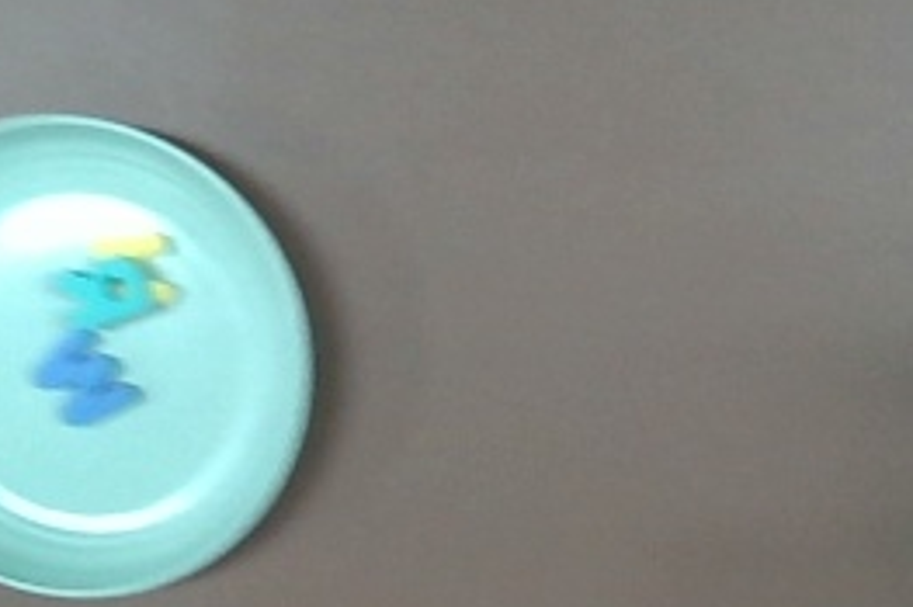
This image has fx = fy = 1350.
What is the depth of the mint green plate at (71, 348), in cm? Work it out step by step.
Actual size ≈ 19.8 cm
Edge pixels: (67, 119), (67, 594)
Size in pixels = 594 − 119 = 475 px
Distance = focal length × actual size ÷ size in pixels = 1350 × 19.8 ÷ 475 = 56.3 cm
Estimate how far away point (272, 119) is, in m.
0.555
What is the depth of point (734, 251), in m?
0.558
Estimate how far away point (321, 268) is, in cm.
56.5
